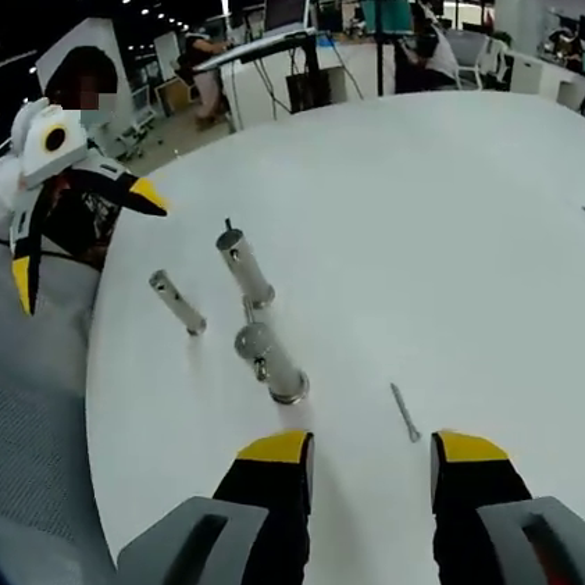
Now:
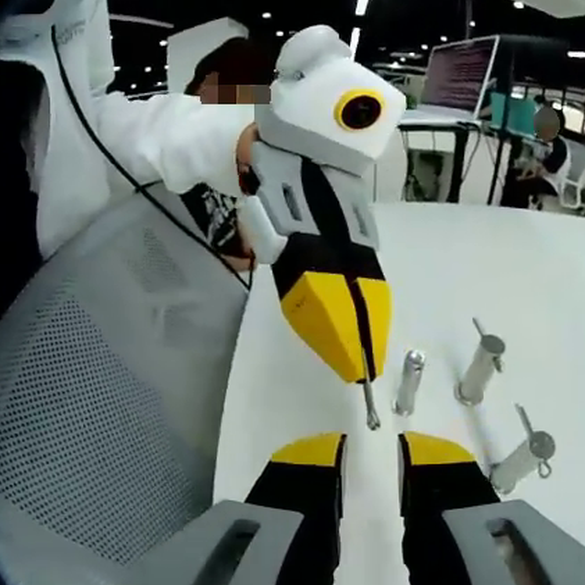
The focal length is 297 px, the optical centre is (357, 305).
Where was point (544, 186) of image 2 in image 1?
[440, 77]
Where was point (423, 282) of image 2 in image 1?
[240, 203]
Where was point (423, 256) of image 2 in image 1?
[247, 177]
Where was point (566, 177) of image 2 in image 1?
[456, 64]
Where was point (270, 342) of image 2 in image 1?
[115, 310]
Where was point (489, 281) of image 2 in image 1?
[312, 177]
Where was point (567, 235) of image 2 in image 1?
[430, 109]
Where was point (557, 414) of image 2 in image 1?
[377, 297]
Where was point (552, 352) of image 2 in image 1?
[377, 228]
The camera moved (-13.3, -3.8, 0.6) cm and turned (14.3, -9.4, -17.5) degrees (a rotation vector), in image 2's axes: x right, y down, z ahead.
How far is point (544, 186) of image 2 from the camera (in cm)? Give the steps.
Match in image 1: (440, 77)
Lens distortion: too large to triangulate
Depth ≈ 186.9 cm
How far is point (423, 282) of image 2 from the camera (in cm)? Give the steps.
Match in image 1: (240, 203)
Lens distortion: too large to triangulate
Depth ≈ 35.3 cm
